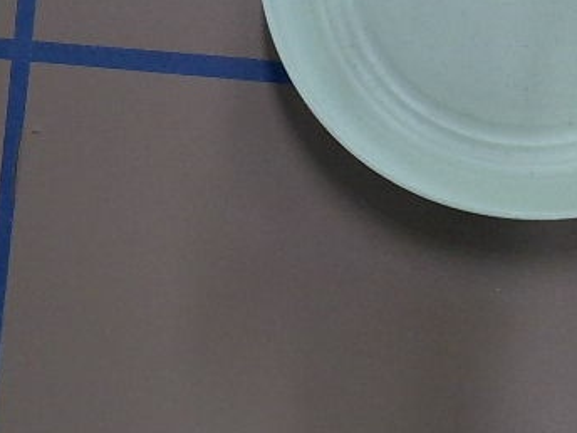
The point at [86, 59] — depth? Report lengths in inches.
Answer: ~15.0 in
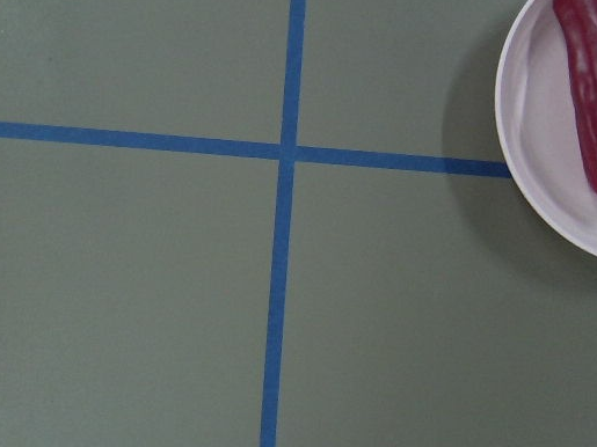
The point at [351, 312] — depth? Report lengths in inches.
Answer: ~13.3 in
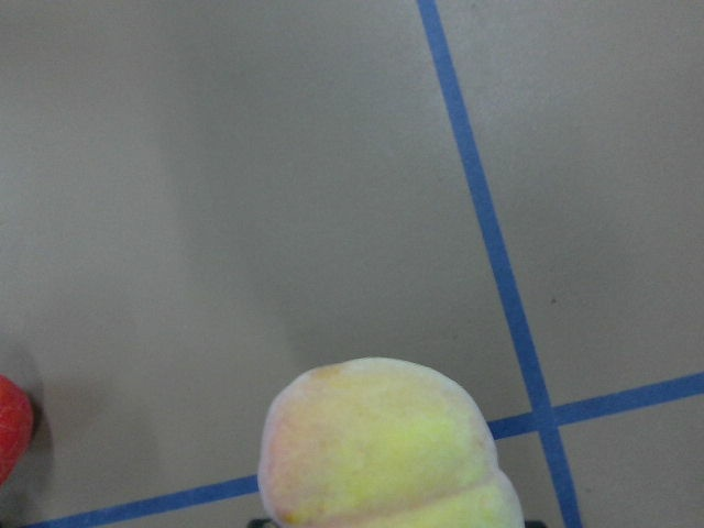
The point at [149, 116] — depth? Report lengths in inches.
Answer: ~13.3 in
